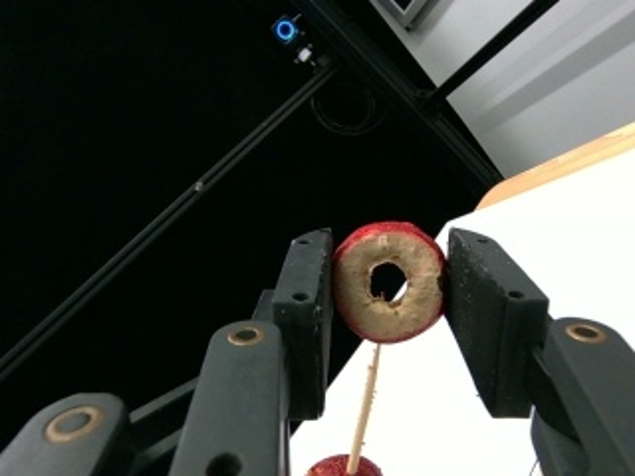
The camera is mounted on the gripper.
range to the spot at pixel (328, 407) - 45.9 centimetres.
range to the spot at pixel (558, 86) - 138.8 centimetres.
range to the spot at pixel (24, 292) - 111.0 centimetres.
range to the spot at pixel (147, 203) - 123.1 centimetres.
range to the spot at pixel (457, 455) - 25.2 centimetres.
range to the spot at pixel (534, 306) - 6.9 centimetres.
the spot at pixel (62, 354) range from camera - 111.2 centimetres.
